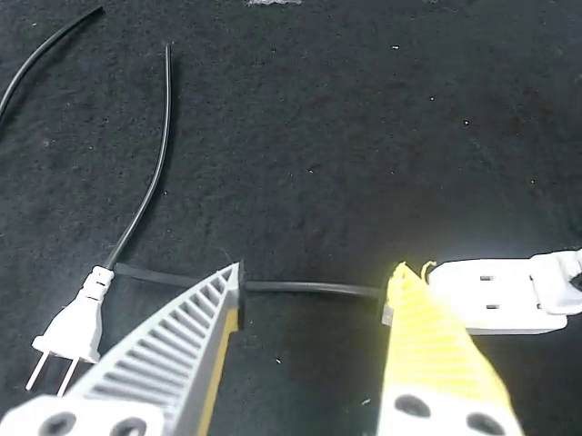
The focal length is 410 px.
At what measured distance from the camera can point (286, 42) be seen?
0.815 feet

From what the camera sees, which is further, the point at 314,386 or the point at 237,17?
the point at 237,17

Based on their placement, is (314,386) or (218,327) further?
(314,386)

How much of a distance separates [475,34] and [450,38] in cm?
1.6

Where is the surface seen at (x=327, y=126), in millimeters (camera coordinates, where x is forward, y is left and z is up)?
(224, -26, 46)

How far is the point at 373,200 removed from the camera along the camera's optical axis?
0.675ft

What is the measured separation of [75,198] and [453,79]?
21.4cm

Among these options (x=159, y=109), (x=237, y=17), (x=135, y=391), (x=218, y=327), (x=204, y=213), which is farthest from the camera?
(x=237, y=17)

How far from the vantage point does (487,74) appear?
24.2 centimetres

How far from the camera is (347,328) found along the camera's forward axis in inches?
7.08

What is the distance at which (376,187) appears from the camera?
0.685 ft

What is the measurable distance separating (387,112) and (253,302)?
12.7 centimetres

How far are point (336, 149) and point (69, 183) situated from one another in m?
0.135

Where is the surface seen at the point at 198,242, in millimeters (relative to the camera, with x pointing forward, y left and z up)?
(194, 38, -14)

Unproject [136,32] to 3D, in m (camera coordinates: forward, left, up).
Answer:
(0.248, 0.086, 0.107)

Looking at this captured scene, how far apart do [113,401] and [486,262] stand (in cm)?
15.7

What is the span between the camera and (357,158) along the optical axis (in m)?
0.216

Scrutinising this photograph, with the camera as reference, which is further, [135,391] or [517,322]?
[517,322]

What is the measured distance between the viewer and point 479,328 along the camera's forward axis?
6.62 inches

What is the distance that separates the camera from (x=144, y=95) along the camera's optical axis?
8.99 inches

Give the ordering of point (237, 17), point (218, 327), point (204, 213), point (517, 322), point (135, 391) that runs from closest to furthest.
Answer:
1. point (135, 391)
2. point (218, 327)
3. point (517, 322)
4. point (204, 213)
5. point (237, 17)

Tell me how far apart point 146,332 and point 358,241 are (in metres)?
0.125

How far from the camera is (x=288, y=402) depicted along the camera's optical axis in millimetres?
167
